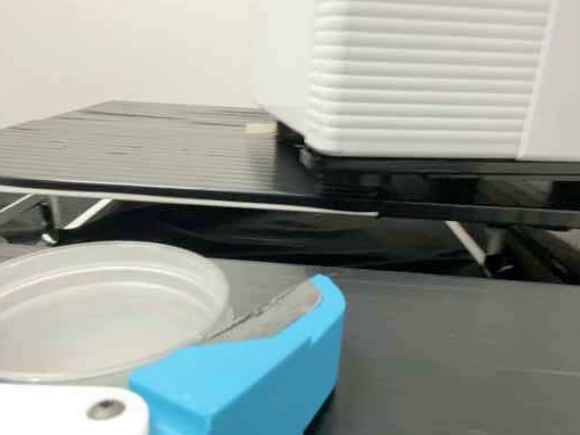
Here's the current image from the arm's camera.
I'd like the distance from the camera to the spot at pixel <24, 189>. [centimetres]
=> 37.9
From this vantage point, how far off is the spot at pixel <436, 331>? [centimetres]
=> 19.1
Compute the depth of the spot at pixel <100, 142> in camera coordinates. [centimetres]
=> 52.8
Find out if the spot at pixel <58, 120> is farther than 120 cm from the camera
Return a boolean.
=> False
